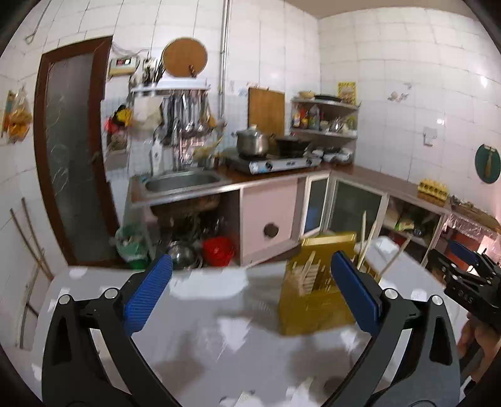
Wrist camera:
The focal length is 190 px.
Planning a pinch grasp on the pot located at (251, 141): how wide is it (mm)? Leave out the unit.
222
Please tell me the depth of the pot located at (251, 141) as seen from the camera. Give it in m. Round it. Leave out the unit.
1.29
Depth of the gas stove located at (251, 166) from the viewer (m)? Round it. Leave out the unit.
1.20
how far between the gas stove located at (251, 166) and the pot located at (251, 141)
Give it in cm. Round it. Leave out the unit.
20
